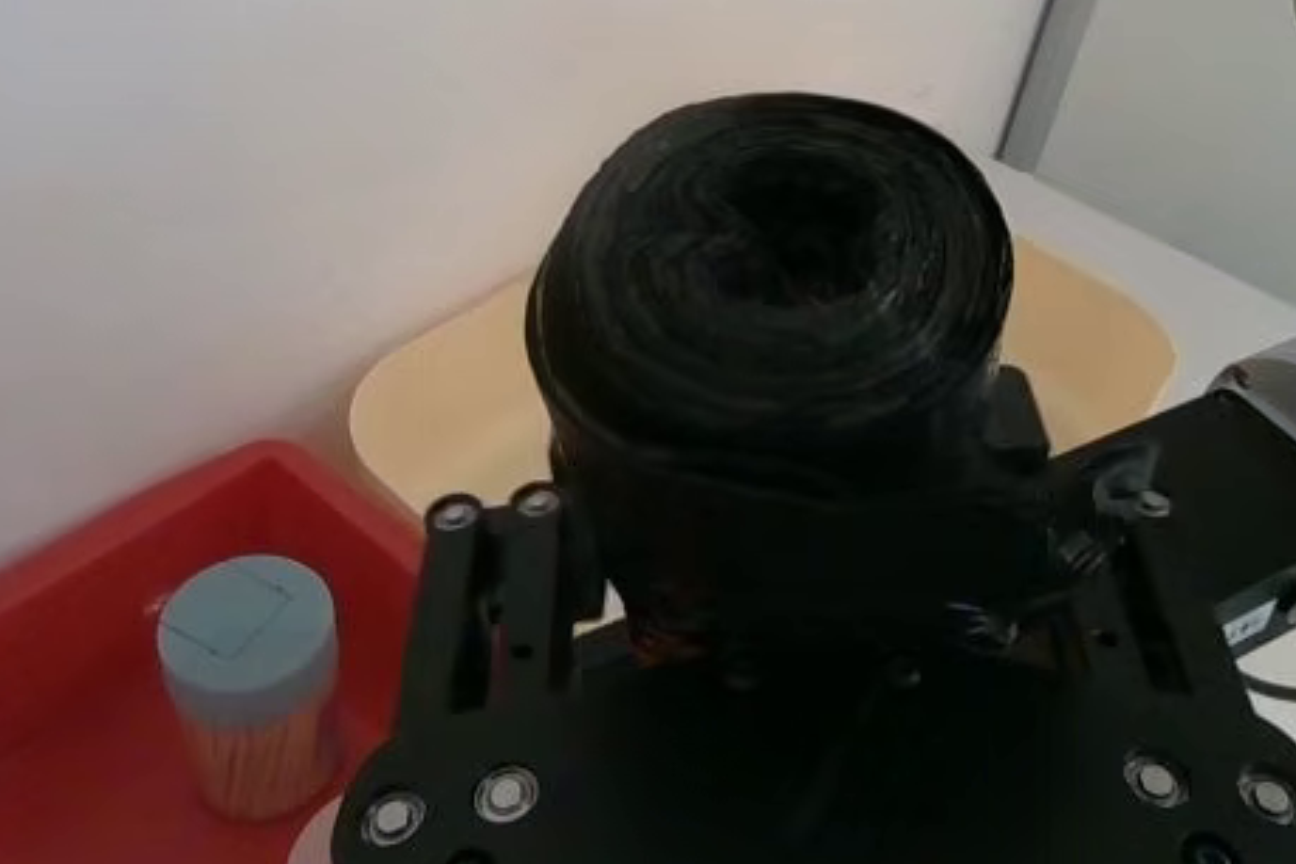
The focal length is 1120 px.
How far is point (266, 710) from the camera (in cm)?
33.1
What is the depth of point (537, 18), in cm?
44.9
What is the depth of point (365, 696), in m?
0.405
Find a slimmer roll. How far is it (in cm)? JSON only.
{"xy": [808, 323], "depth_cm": 10.3}
